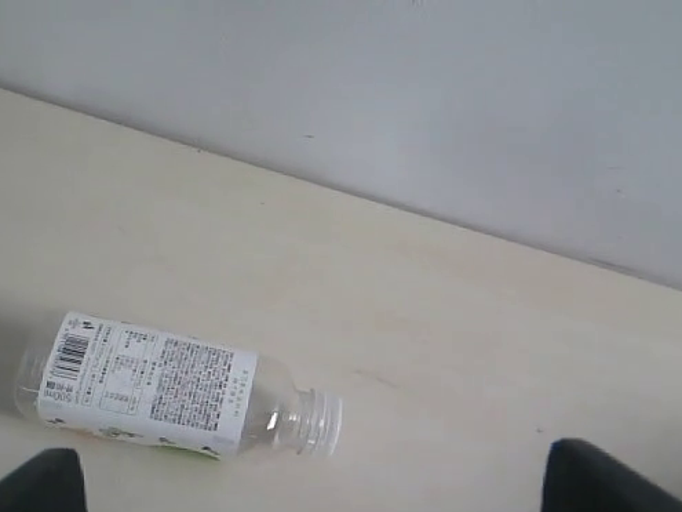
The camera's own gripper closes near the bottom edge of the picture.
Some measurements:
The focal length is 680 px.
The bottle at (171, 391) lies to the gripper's left.
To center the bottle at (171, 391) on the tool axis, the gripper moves 73 millimeters to the left and 101 millimeters down.
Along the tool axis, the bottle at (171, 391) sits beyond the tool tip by 232 millimeters.
